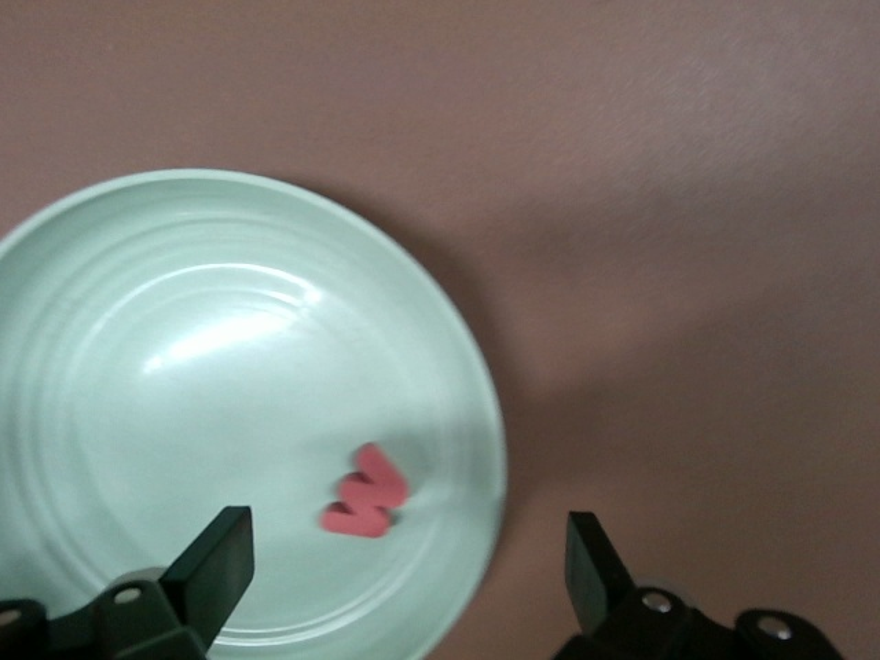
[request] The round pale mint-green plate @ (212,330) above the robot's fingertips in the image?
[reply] Yes.
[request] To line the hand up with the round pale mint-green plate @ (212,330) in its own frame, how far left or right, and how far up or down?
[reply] Left by 0.076 metres, then up by 0.061 metres.
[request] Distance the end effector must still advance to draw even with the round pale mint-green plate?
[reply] ~0.038 metres.
